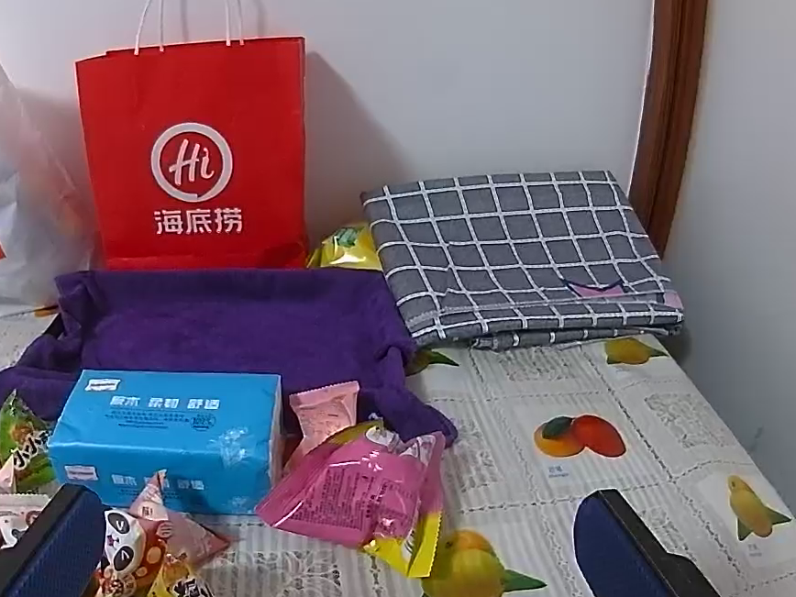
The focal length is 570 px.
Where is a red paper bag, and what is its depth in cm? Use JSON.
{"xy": [193, 135], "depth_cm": 52.3}
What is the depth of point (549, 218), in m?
0.643
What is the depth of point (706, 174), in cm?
59.7
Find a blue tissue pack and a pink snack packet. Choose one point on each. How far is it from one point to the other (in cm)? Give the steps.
Blue tissue pack: at (209, 428), depth ≈ 35.5 cm
Pink snack packet: at (362, 491), depth ≈ 32.8 cm
Offset in the image plane ≈ 10.3 cm
Depth offset = 35.5 - 32.8 = 2.7 cm
Total distance = √(offset in the image plane² + depth offset²) = √(10.3² + 2.7²) = 10.6 cm
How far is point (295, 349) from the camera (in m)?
0.532
